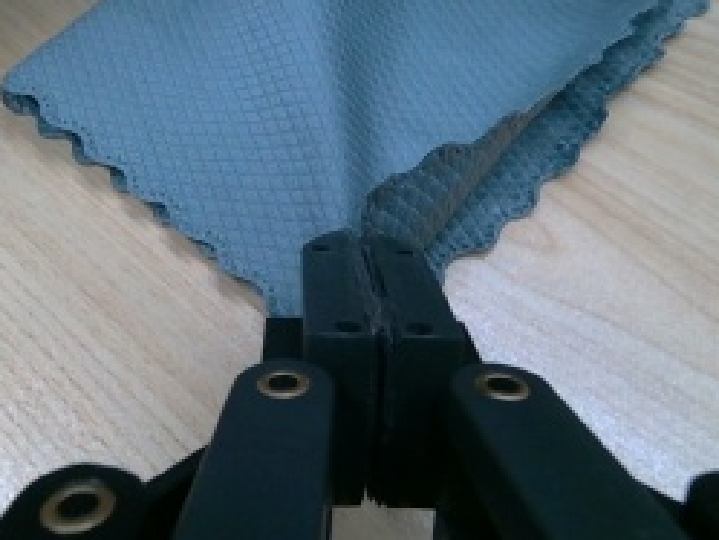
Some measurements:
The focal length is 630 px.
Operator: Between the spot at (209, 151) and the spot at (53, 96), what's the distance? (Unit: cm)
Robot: 4.7
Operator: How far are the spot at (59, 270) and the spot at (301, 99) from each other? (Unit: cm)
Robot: 6.0
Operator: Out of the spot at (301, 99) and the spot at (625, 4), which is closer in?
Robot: spot at (301, 99)
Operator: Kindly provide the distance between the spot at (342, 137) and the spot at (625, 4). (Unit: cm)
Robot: 9.1
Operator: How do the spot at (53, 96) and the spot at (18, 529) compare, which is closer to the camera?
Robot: spot at (18, 529)
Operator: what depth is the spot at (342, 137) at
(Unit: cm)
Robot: 12.2
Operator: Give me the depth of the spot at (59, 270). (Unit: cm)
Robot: 12.1
